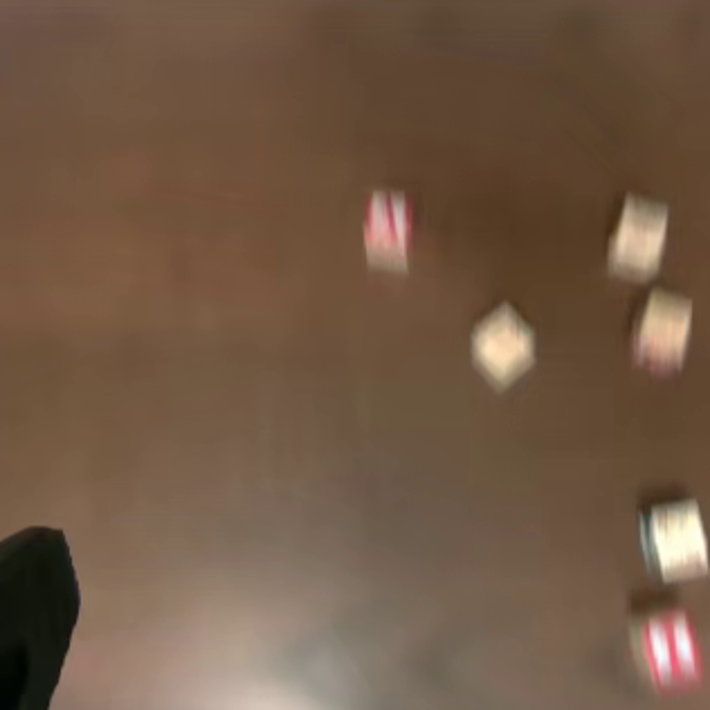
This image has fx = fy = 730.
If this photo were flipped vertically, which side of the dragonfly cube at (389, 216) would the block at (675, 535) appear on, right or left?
Right
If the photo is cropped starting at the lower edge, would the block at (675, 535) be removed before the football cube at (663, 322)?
Yes
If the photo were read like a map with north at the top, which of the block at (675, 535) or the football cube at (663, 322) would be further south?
The block
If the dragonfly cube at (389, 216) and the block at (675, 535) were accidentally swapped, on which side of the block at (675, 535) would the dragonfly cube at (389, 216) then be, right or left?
Right
